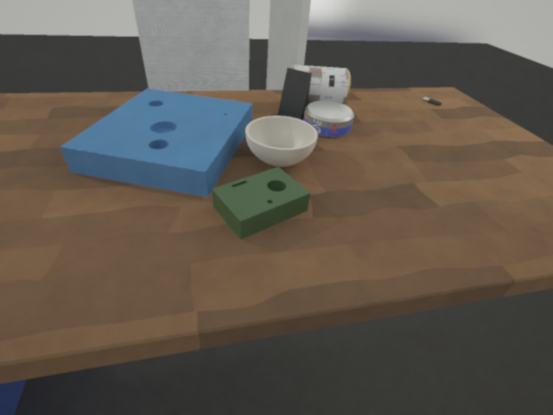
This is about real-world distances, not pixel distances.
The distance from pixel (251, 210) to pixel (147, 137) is 197 mm.
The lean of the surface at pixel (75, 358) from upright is 1°.
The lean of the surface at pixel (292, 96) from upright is 18°.
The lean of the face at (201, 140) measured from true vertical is 90°.
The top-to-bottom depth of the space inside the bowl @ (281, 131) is 38 mm.
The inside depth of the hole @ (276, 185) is 12 mm.
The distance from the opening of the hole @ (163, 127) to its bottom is 10 mm.
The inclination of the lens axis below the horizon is 40°.
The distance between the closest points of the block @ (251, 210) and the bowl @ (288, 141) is 17 mm.
